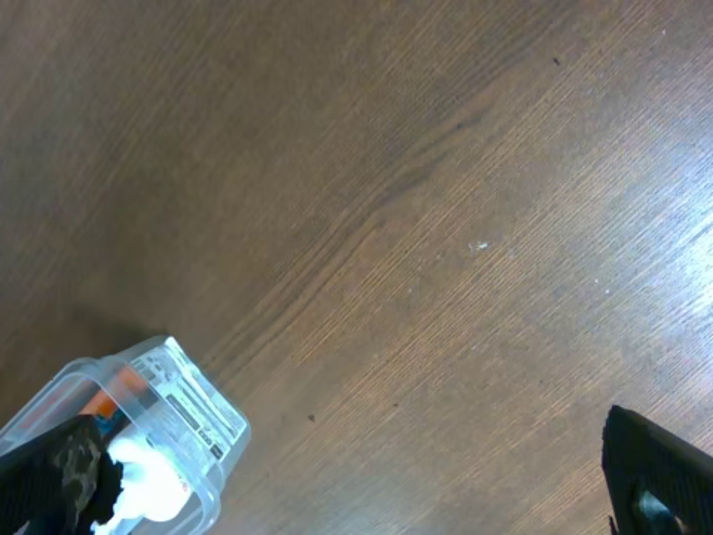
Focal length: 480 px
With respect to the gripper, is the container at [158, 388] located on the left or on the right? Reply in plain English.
The container at [158, 388] is positioned to the gripper's left.
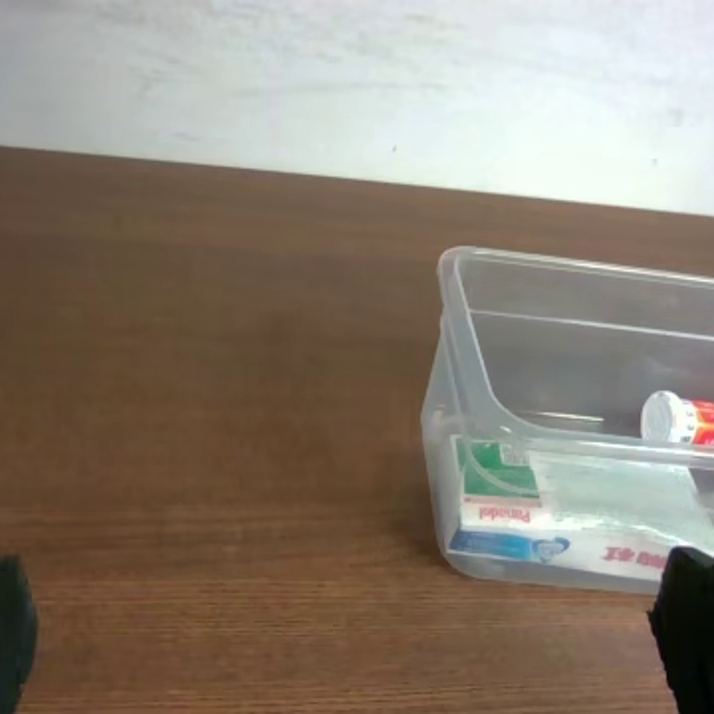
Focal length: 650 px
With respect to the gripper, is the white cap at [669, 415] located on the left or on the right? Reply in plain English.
The white cap at [669, 415] is positioned to the gripper's right.
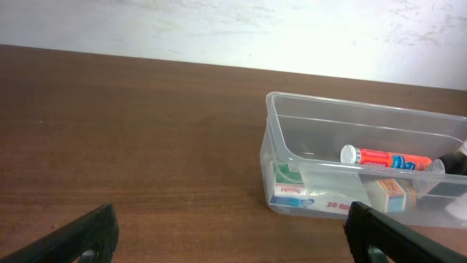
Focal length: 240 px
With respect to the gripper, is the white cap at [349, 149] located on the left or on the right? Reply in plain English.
The white cap at [349, 149] is positioned to the gripper's right.
